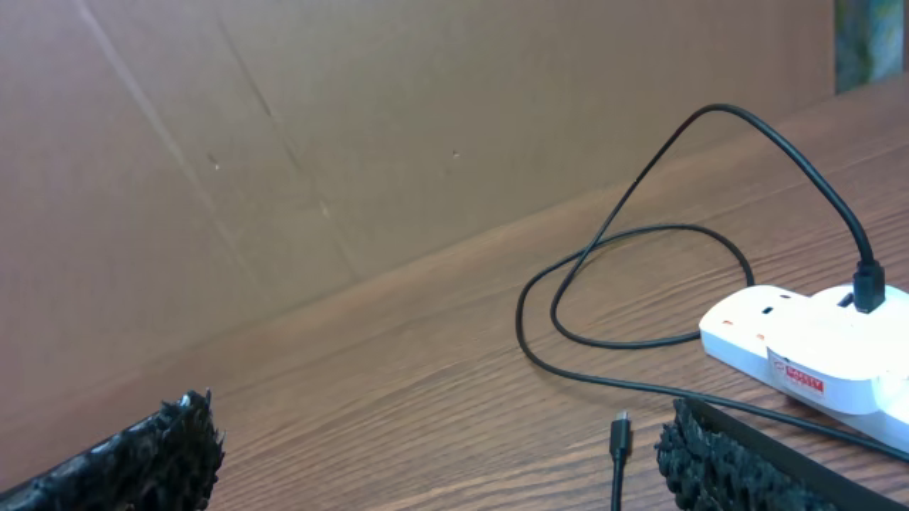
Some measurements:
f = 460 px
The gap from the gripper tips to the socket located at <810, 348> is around 0.227 m.
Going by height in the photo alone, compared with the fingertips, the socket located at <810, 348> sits higher.
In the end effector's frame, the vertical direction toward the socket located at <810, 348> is down.
